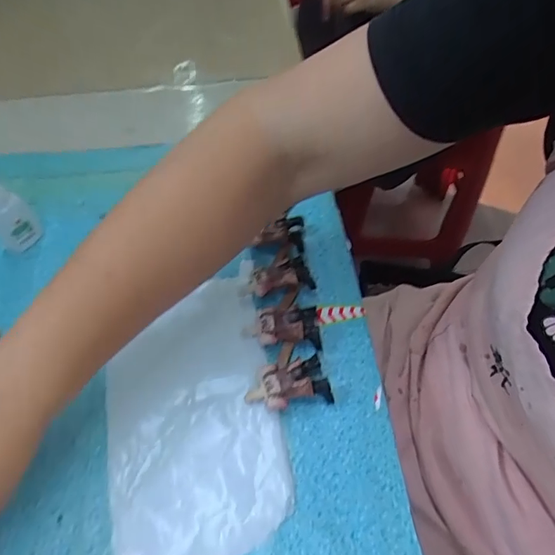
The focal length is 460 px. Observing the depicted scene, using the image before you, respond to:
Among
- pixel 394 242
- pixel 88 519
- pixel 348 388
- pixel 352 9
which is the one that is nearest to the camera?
pixel 88 519

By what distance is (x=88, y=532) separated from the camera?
0.946 ft

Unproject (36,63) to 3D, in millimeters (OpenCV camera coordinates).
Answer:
(-384, -340, 735)

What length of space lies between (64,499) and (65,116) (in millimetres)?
377

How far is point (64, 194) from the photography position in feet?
1.394

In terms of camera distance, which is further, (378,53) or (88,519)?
(88,519)

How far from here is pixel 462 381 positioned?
1.336 ft

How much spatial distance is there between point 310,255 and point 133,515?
239mm

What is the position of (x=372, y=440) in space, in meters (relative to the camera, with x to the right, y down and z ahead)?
(0.067, 0.115, 0.327)

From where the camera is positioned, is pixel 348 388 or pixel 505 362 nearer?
pixel 505 362

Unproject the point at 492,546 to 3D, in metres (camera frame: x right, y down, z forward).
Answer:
(0.169, 0.212, 0.363)

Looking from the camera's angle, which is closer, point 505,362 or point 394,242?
point 505,362

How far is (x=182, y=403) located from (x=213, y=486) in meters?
0.063

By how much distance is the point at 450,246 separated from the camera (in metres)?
1.188

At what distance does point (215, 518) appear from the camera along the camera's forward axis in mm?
292

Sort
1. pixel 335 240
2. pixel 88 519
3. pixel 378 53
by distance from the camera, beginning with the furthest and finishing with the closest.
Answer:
pixel 335 240 → pixel 88 519 → pixel 378 53

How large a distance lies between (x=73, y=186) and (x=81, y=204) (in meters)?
0.023

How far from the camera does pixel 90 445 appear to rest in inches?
12.46

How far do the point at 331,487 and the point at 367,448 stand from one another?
1.47 inches

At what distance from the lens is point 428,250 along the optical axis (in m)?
1.168

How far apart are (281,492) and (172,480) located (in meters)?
0.072

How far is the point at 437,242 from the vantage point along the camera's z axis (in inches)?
46.19

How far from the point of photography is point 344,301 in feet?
1.279
